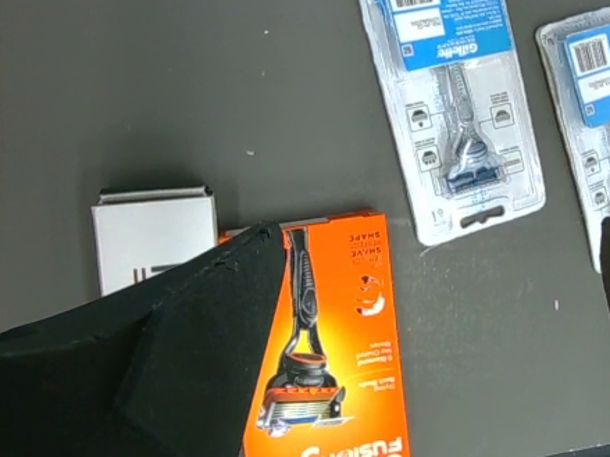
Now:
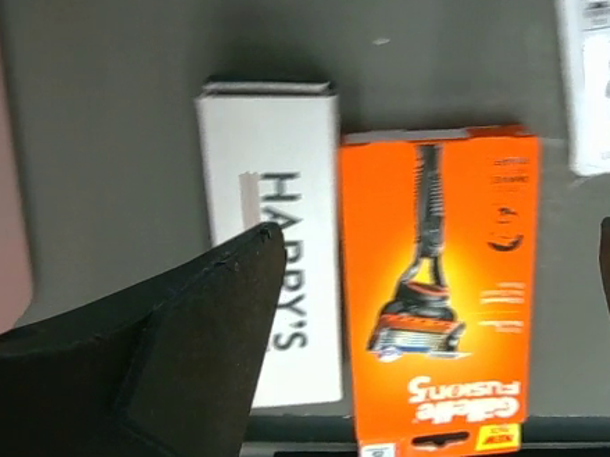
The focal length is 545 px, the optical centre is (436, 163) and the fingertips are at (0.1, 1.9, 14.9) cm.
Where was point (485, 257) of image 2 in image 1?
[355, 322]
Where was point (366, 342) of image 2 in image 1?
[256, 420]
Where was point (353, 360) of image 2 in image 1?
[245, 442]
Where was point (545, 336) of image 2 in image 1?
[418, 395]
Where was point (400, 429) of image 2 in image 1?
out of view
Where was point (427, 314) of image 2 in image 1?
[310, 383]
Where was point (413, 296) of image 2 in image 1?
[296, 367]
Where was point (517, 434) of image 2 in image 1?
out of view
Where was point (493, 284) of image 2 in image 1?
[366, 345]
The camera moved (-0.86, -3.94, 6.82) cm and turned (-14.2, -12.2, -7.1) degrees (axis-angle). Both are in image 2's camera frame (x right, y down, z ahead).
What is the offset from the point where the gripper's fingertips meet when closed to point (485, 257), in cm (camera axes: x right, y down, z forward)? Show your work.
Match in image 1: (355, 322)
Lens distortion: small
Corrected for the turn = (355, 322) rotated by (14.2, 12.2, 7.1) degrees = (463, 178)
Parallax in y = 178 − 257 = -79 px
Pixels from centre = 178 − 163 = 15 px
Depth = (focal length × move down − pixels from centre × move ahead) / parallax = (545 × (-3.94) − 15 × 6.82) / (-79) = (-2147.3 − 102.3) / (-79) = -2249.6 / (-79) = 28.5 cm
Right of the camera = (x − centre x) × depth / focal length = (485 − 436) × 28.5 / 545 = 2.6 cm
Down from the camera = (y − centre y) × depth / focal length = (257 − 163) × 28.5 / 545 = 4.9 cm
From the fingertips = (right, down, depth) − fingertips = (2.6, 4.9, 28.5) − (0.1, 1.9, 14.9) = (2.5, 3.0, 13.6) cm
Between the fingers? no
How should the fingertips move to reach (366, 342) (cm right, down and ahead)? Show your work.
Match in image 1: (256, 420)
Lens distortion: small
Corrected for the turn = (256, 420) rotated by (14.2, 12.2, 7.1) degrees = (368, 247)
Parallax in y = 247 − 342 = -95 px
Pixels from centre = 247 − 163 = 84 px
Depth = (focal length × move down − pixels from centre × move ahead) / parallax = (545 × (-3.94) − 84 × 6.82) / (-95) = (-2147.3 − 572.88) / (-95) = -2720.18 / (-95) = 28.6 cm
Right of the camera = (x − centre x) × depth / focal length = (366 − 436) × 28.6 / 545 = -3.7 cm
Down from the camera = (y − centre y) × depth / focal length = (342 − 163) × 28.6 / 545 = 9.4 cm
From the fingertips = (right, down, depth) − fingertips = (-3.7, 9.4, 28.6) − (0.1, 1.9, 14.9) = (-3.8, 7.5, 13.7) cm
Between the fingers? no
